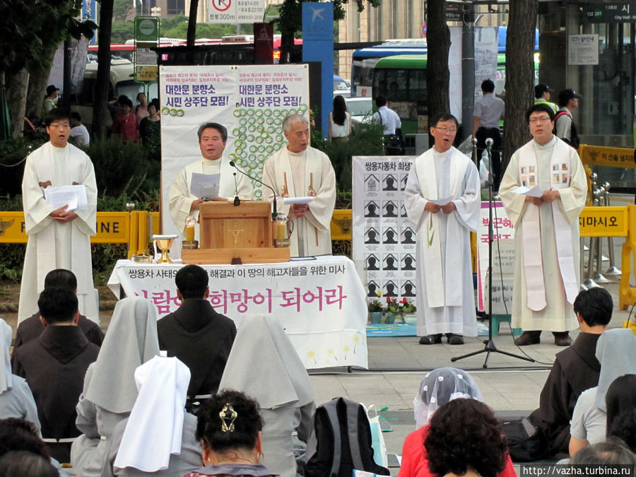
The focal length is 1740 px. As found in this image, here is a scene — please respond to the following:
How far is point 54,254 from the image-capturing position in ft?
49.1

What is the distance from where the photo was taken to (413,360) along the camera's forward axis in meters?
14.7

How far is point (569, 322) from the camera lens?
611 inches

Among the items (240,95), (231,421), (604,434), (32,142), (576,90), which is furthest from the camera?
(576,90)

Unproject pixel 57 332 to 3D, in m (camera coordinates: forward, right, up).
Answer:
(8.90, -1.33, -0.48)

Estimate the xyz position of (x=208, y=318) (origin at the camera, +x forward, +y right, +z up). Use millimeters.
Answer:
(9841, -621, -451)

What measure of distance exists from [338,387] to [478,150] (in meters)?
19.6

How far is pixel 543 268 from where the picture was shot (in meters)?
15.6

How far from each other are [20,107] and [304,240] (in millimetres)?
15401

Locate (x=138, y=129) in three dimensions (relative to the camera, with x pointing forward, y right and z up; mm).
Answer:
(37806, -3902, 2361)

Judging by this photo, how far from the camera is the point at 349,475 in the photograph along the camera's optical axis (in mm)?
8153

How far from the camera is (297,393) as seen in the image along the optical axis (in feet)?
27.9

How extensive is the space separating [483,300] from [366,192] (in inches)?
62.7

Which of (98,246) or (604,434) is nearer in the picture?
(604,434)

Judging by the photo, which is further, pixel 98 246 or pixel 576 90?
pixel 576 90

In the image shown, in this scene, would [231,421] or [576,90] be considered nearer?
[231,421]

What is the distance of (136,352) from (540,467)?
239cm

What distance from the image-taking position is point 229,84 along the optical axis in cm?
1696

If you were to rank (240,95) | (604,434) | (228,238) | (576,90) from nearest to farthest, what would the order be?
1. (604,434)
2. (228,238)
3. (240,95)
4. (576,90)

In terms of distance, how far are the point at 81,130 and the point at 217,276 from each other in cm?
1603

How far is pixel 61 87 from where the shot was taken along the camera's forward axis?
5236 cm

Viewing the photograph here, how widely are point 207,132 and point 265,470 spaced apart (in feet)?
28.7

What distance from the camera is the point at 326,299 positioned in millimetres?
13336
